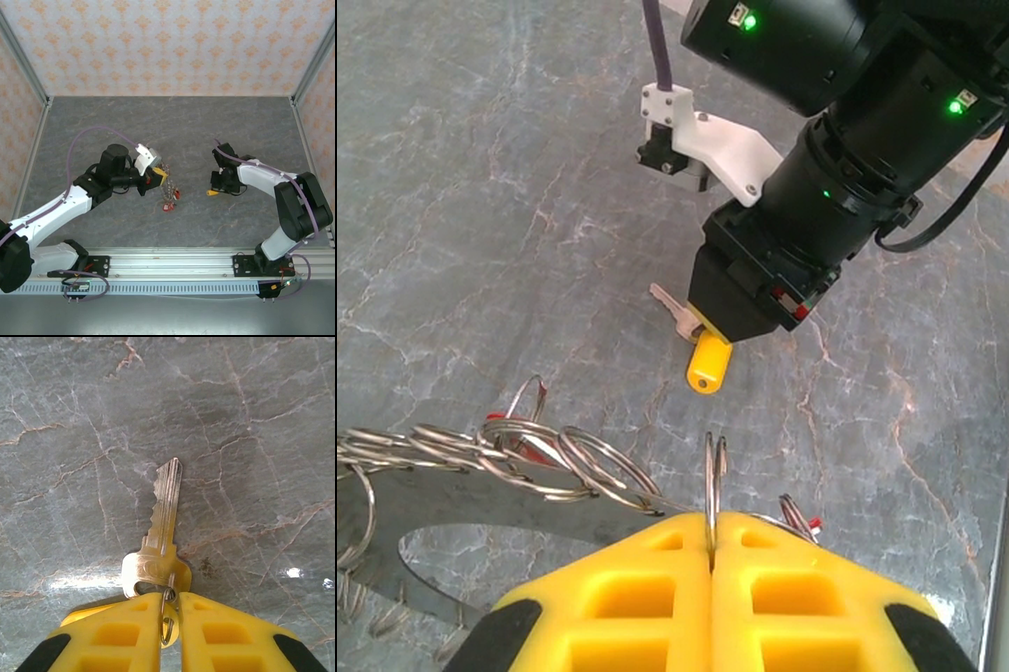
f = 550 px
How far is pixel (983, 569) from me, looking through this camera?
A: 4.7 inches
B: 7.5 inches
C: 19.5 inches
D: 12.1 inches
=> D: 12.1 inches
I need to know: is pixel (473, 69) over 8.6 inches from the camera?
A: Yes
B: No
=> A: Yes
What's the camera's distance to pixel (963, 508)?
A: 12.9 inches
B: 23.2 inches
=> A: 12.9 inches
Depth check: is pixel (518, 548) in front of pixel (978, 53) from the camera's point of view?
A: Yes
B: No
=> B: No
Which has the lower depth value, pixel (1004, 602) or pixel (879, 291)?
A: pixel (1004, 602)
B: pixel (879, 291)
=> A: pixel (1004, 602)
